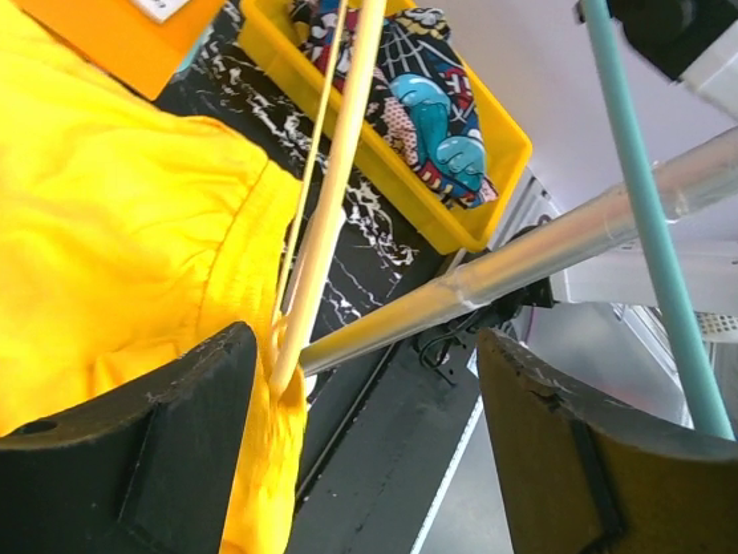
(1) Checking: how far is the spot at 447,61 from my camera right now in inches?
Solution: ~23.8 inches.
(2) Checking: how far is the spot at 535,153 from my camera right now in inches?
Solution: ~31.5 inches.
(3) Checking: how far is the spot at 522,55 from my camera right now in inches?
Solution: ~28.0 inches.
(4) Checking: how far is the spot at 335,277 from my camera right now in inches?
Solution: ~21.2 inches.
